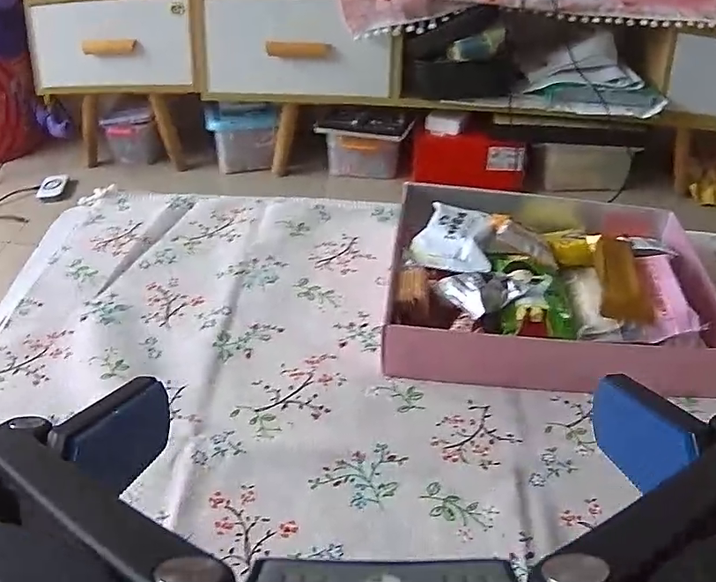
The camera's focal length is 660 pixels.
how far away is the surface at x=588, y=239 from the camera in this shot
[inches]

~19 inches

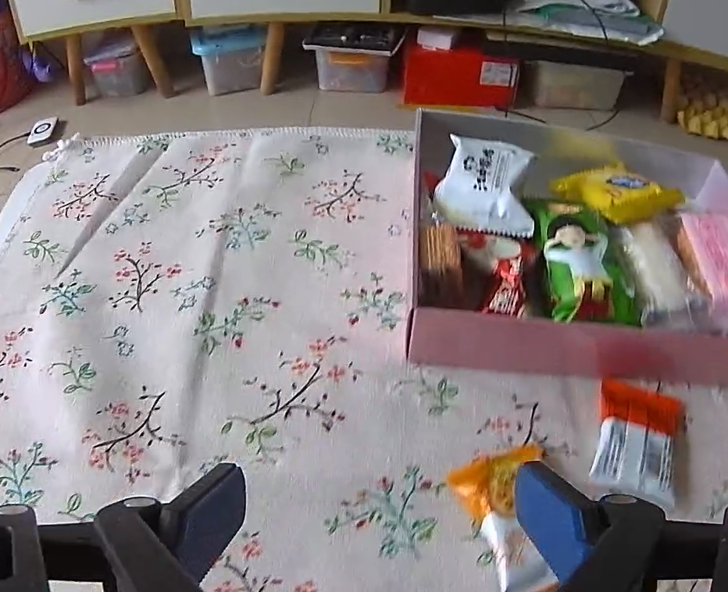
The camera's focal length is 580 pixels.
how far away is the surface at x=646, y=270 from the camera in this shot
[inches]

~12 inches

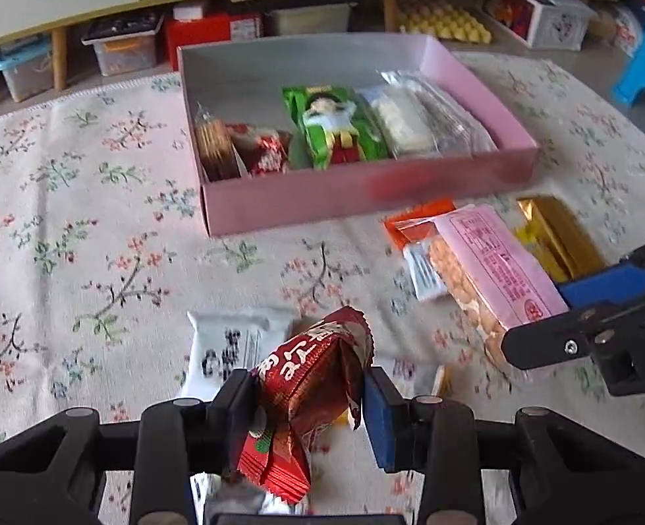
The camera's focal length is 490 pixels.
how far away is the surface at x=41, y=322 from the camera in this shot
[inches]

~10 inches

